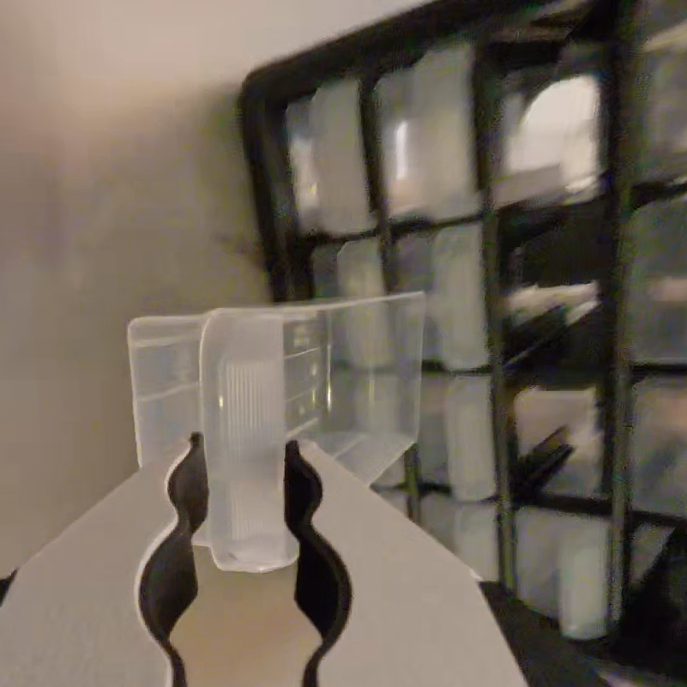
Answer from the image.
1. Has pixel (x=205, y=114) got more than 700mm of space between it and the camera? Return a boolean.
False
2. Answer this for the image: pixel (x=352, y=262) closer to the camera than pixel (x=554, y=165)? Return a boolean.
False
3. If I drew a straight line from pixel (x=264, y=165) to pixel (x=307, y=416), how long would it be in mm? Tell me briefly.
Straight line: 159mm.
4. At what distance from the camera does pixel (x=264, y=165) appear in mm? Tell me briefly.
329mm.
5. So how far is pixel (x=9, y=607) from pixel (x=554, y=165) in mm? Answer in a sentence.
That's roughly 247mm.
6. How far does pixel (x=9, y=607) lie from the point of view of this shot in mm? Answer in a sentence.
It's roughly 78mm from the lens.
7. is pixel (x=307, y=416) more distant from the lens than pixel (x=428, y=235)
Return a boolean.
False
